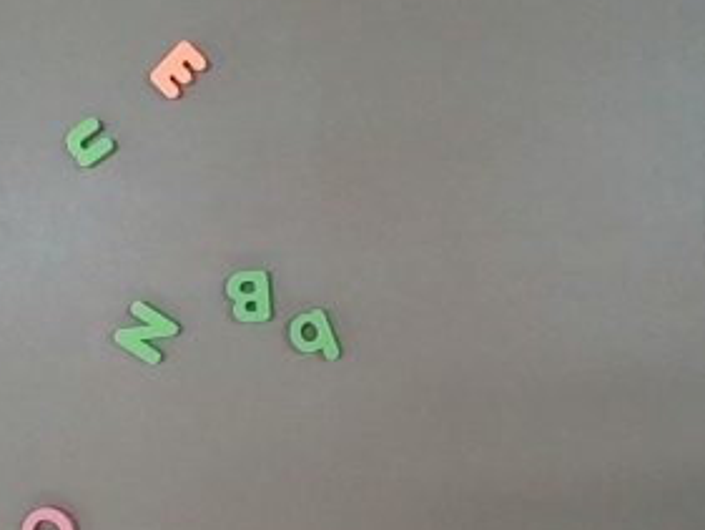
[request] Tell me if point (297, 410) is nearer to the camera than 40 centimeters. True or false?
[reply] false
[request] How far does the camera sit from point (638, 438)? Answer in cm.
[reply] 61.1 centimeters
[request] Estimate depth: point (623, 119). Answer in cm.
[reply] 61.3 centimeters
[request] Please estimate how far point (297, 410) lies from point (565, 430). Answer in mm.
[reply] 168 millimeters
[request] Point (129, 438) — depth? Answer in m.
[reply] 0.598 meters
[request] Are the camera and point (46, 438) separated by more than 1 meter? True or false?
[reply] false
